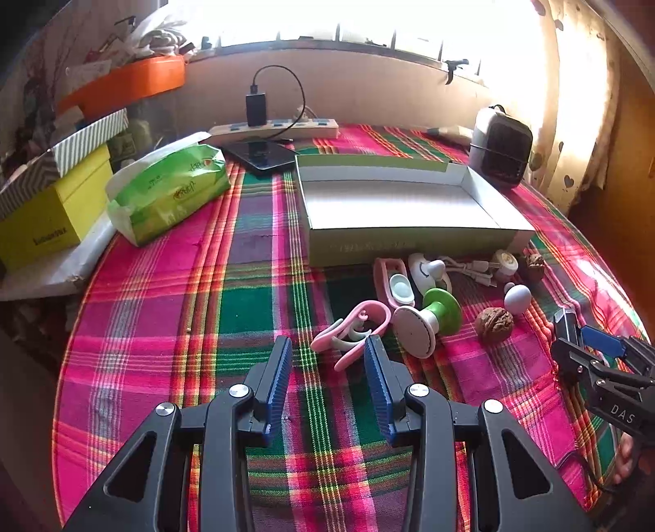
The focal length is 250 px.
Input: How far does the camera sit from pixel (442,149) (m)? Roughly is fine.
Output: 0.46m from the camera.
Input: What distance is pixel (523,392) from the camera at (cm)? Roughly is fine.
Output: Its depth is about 12cm.
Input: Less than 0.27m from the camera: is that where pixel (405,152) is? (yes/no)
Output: no
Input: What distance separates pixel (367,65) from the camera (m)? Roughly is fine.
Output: I'd estimate 0.44m.
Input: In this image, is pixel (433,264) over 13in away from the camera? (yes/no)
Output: no
